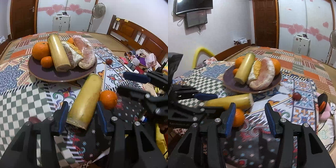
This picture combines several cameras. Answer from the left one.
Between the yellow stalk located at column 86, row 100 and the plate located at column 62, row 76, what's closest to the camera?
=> The yellow stalk is the nearer one.
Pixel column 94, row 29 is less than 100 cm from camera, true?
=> no
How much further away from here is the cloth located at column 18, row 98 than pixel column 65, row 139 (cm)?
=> Looks like 2.4 cm.
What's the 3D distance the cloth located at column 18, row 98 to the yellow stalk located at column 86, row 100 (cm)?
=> Looks like 14.5 cm.
